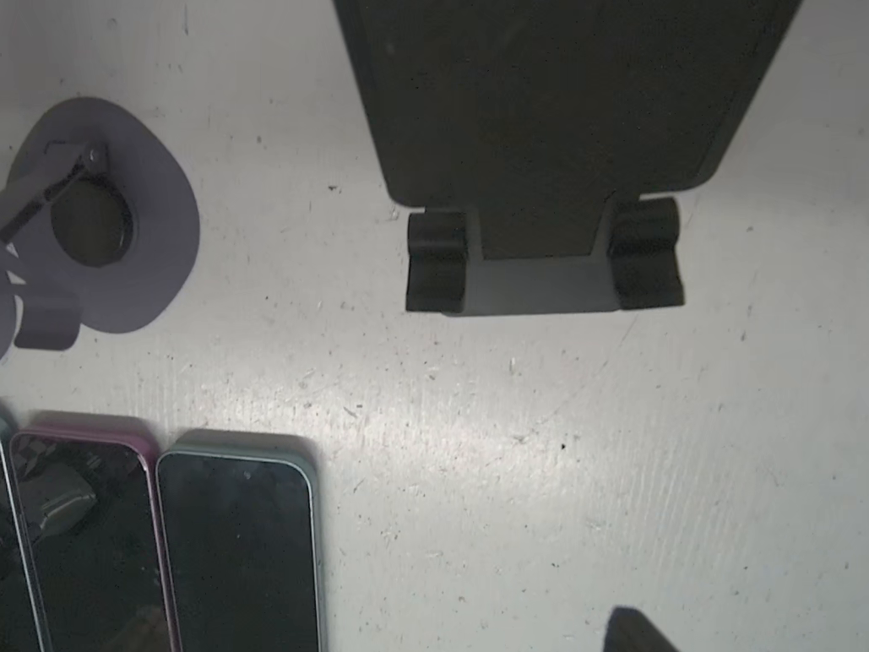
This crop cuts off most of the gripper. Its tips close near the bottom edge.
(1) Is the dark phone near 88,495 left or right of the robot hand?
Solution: left
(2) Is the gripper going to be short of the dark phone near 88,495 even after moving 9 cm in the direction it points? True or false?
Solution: True
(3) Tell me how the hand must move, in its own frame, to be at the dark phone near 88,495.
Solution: Left 12.3 cm / down 9.5 cm / forward 13.5 cm
